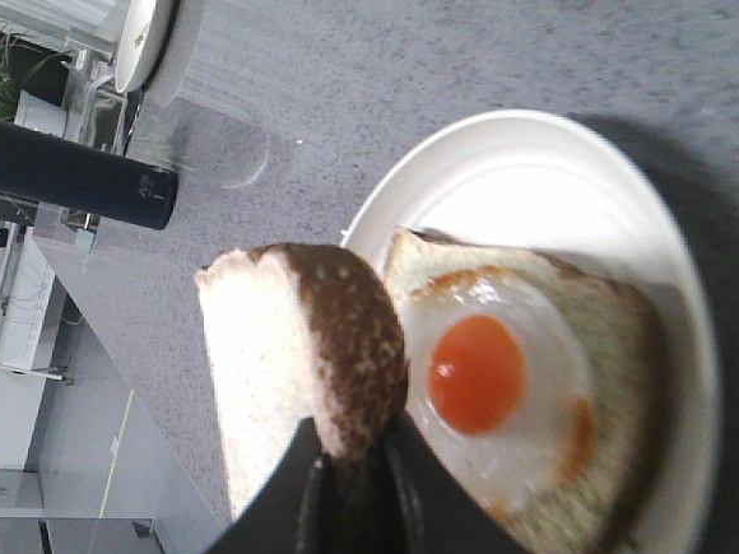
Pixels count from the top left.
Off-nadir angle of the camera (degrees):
57
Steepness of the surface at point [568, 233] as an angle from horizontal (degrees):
6
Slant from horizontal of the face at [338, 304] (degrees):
65
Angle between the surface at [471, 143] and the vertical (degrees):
33
